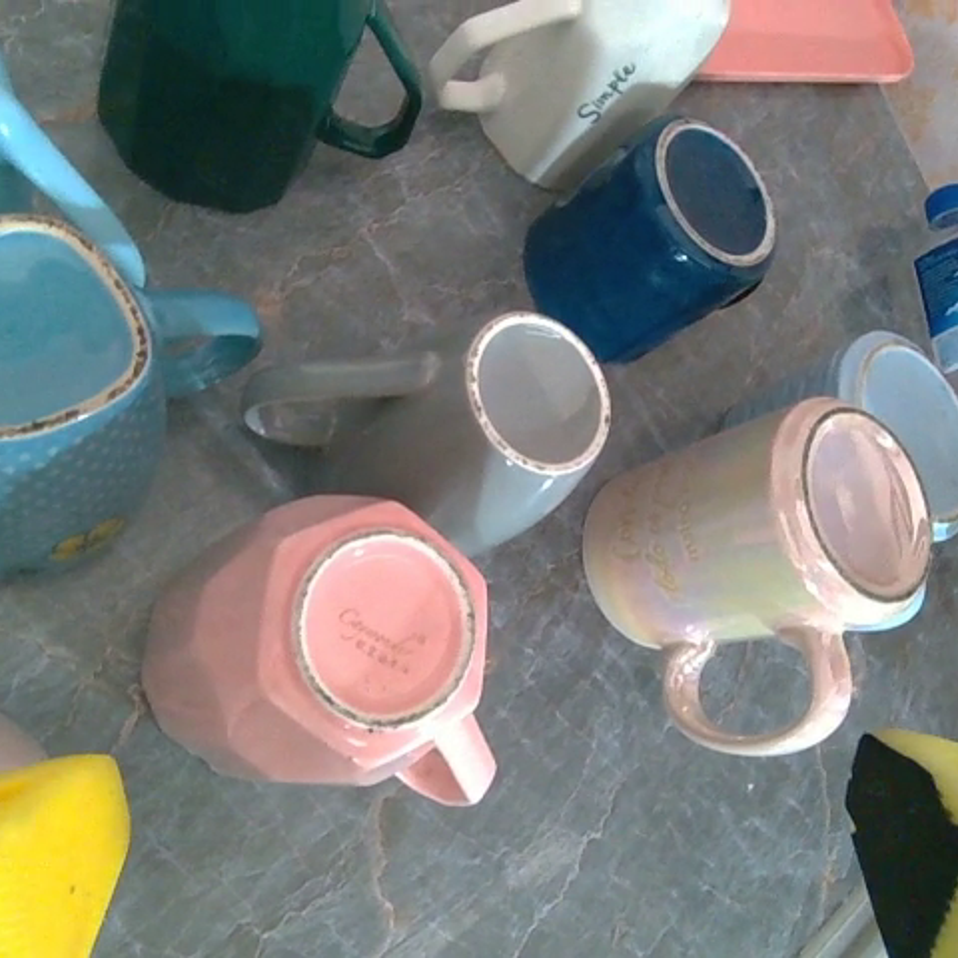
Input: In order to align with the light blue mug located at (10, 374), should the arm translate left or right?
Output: Left
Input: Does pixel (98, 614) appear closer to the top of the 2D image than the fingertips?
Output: Yes
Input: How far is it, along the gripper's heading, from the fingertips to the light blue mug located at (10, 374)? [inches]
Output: About 3.5in
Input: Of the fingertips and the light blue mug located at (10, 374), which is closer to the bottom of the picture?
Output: The fingertips
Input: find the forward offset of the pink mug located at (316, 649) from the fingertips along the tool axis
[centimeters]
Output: About 7.3cm
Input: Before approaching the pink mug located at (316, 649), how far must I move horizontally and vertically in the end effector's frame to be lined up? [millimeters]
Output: 38mm to the left, then 40mm down
